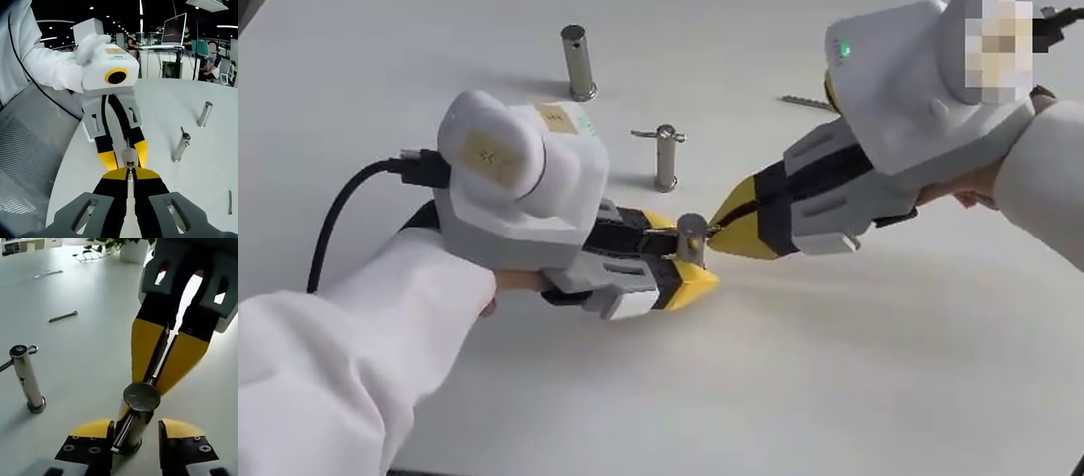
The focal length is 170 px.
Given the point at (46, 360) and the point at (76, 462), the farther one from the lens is the point at (46, 360).
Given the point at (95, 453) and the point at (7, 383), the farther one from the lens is the point at (7, 383).
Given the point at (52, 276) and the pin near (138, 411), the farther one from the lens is the point at (52, 276).
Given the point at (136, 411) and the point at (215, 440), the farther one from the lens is the point at (215, 440).
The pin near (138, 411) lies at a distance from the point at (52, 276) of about 462 mm.
